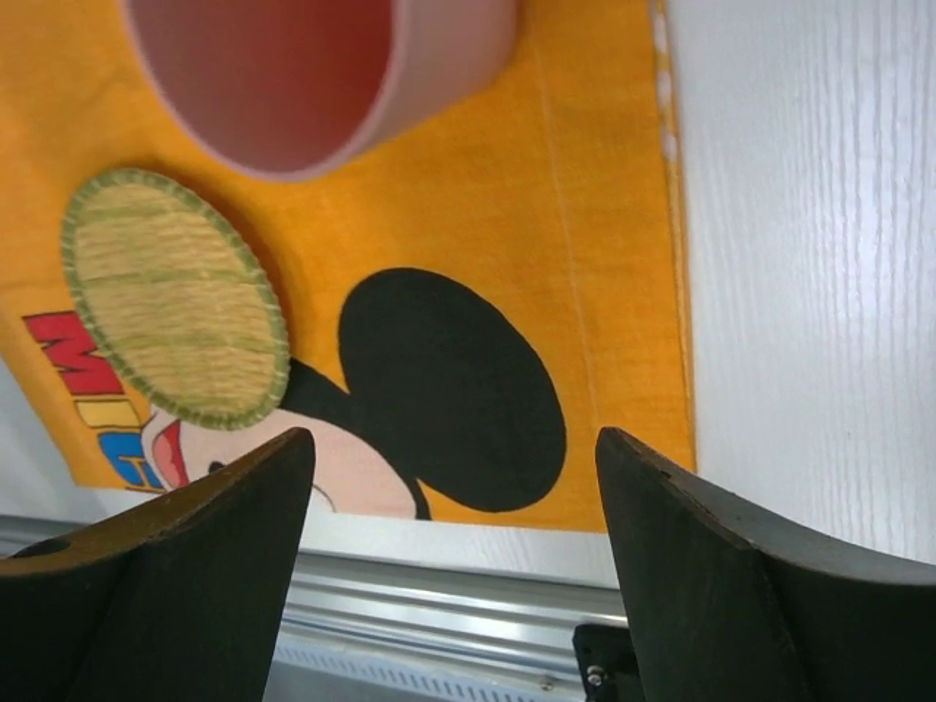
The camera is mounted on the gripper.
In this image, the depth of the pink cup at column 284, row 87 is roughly 7.5 inches.
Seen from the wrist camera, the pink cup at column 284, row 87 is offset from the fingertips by 2.3 inches left.
